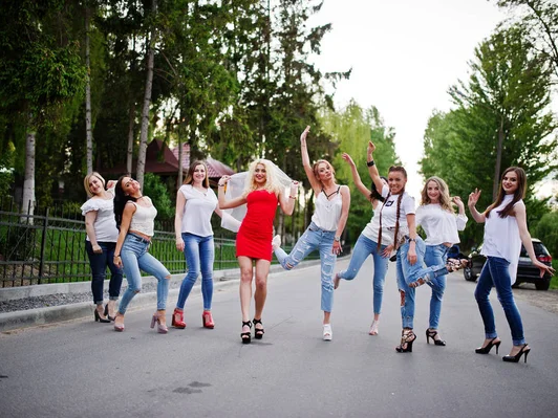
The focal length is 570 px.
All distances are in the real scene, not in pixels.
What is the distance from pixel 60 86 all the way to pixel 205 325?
687 centimetres

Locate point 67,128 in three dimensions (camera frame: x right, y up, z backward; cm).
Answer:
(-910, 348, -2426)

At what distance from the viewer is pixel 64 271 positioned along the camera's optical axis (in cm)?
1058

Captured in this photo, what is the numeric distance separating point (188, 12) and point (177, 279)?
11.0 m

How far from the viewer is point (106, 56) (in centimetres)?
2553

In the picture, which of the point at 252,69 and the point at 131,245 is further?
the point at 252,69

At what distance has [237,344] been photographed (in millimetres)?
6244

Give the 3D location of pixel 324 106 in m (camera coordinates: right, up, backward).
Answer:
(2.89, 6.52, -36.02)

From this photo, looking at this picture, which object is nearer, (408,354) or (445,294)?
(408,354)

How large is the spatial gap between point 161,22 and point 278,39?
1530cm

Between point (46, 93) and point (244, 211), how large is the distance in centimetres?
628

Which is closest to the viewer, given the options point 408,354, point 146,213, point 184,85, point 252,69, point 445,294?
point 408,354

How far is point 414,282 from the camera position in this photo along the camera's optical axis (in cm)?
621

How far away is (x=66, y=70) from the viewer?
11.8m

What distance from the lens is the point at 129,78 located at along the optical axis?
23.0m

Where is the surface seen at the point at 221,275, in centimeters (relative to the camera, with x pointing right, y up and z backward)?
(-193, -223, -1910)

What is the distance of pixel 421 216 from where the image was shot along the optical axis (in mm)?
6788

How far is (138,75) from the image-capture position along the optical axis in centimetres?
2250

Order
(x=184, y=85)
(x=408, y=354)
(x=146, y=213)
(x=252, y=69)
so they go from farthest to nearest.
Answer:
(x=252, y=69) > (x=184, y=85) > (x=146, y=213) > (x=408, y=354)

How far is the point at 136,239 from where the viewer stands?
7.05m

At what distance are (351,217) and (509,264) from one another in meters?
70.8

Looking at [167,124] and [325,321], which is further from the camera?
[167,124]

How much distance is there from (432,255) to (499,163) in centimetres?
2866
